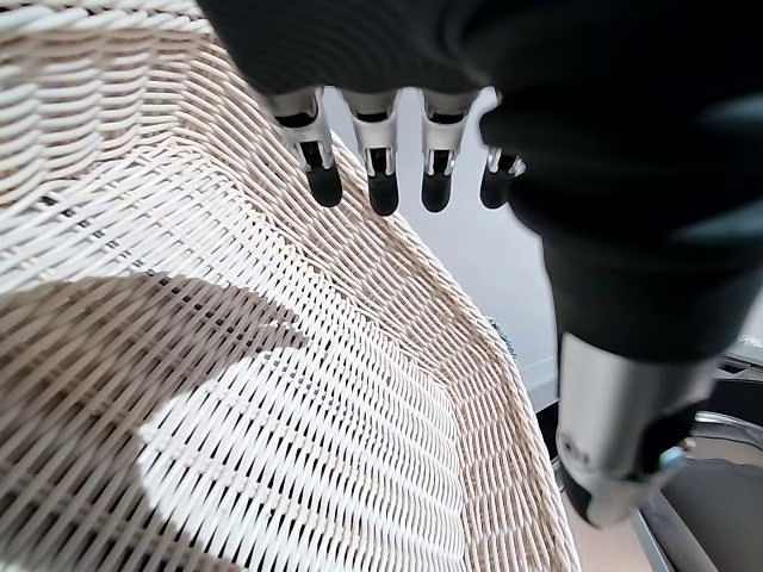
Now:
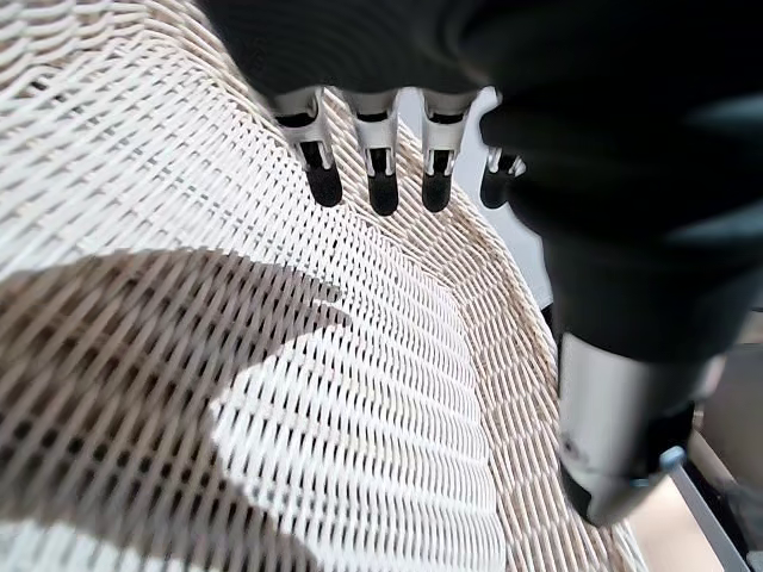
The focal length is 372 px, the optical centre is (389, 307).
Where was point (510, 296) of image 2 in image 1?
[508, 403]
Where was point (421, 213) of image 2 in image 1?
[421, 311]
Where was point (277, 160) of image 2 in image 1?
[282, 257]
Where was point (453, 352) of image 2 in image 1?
[442, 463]
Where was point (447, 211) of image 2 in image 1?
[448, 311]
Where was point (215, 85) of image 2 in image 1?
[234, 187]
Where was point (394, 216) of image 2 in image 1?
[394, 311]
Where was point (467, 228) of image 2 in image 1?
[468, 328]
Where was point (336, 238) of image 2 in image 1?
[331, 338]
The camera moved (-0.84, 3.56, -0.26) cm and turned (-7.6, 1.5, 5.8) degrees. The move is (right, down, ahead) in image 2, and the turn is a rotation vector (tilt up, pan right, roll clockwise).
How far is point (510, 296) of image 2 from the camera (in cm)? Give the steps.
Match in image 1: (508, 403)
Lens distortion: small
Corrected for the turn = (508, 403) rotated by (7.6, -1.5, -5.8) degrees = (501, 340)
Parallax in y = 340 - 296 = 44 px
Pixels from centre = 340 - 307 = 33 px
Depth = (focal length * move down - pixels from centre * move ahead) / parallax = (372 * 3.56 - 33 * (-0.26)) / 44 = (1324.32 - (-8.58)) / 44 = 1332.9 / 44 = 30.3 cm
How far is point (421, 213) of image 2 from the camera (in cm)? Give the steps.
Match in image 1: (421, 311)
Lens distortion: small
Corrected for the turn = (421, 311) rotated by (7.6, -1.5, -5.8) degrees = (409, 259)
Parallax in y = 259 - 213 = 46 px
Pixels from centre = 259 - 307 = -48 px
Depth = (focal length * move down - pixels from centre * move ahead) / parallax = (372 * 3.56 - (-48) * (-0.26)) / 46 = (1324.32 - 12.48) / 46 = 1311.84 / 46 = 28.5 cm
